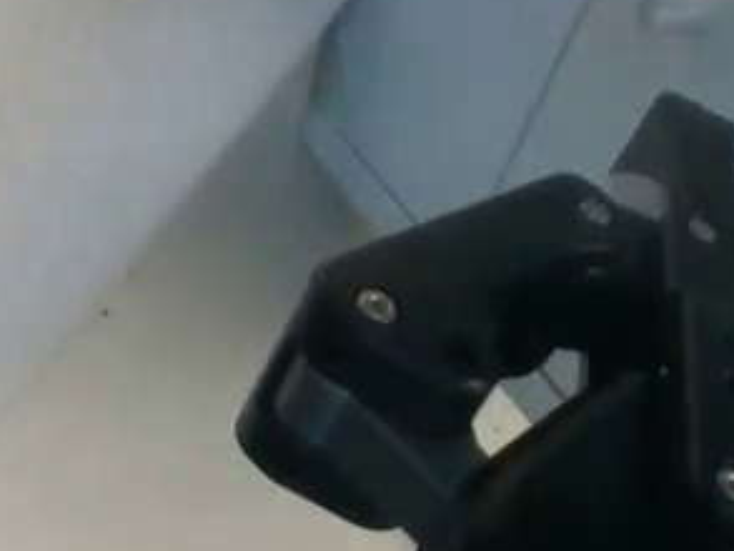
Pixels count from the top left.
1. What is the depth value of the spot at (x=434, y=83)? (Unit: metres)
The depth is 0.512 m.
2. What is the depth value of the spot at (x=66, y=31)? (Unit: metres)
It's about 0.483 m away.
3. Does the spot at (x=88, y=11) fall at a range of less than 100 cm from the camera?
yes
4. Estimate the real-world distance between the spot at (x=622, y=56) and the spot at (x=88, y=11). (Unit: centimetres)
About 16.4 cm apart.
